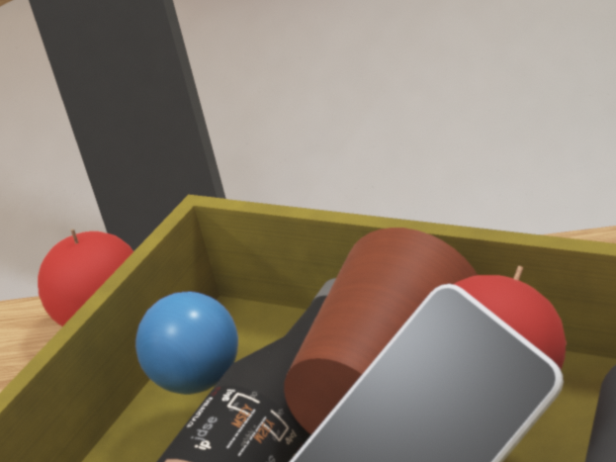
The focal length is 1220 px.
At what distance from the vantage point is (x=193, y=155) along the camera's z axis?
1962mm

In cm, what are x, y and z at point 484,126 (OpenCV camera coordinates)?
(35.1, -20.8, 241.8)

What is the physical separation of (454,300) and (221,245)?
0.818ft

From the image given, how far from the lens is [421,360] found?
1.839ft

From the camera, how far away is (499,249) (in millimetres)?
677

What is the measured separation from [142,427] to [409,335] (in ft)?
0.71

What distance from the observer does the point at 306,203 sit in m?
2.31

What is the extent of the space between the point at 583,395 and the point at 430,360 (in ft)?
0.48

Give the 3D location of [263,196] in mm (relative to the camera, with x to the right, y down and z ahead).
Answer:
(-86, -67, 2355)

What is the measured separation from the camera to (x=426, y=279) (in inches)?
24.83

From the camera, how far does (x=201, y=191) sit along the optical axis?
2000mm

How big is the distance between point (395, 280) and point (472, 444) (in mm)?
114

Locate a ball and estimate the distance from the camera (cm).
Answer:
(187, 342), 64.8 cm

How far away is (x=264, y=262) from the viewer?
770mm

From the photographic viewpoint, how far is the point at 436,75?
2.64 meters

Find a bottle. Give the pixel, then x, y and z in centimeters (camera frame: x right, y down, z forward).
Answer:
[226,444], at (-4.0, 10.6, 60.1)
